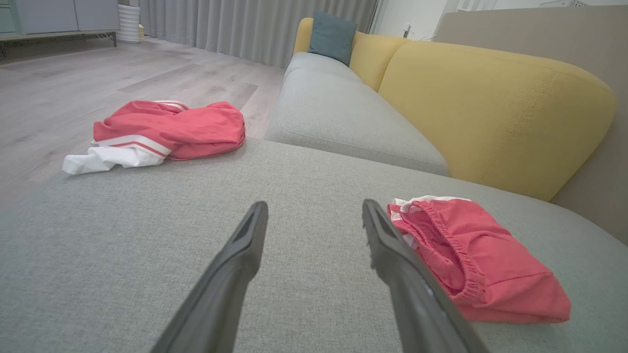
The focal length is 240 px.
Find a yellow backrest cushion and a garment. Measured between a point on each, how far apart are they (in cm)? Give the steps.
Yellow backrest cushion: at (511, 111), depth: about 61.3 cm
Garment: at (502, 287), depth: about 21.5 cm
Difference across the image: about 45.5 cm
Depth difference = 61.3 - 21.5 = 39.8 cm
Distance = sqrt(difference across the image^2 + depth difference^2) = sqrt(45.5^2 + 39.8^2) = 60.5 cm
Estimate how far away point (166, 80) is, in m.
1.795
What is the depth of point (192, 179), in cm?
30.8
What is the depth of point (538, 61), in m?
0.606
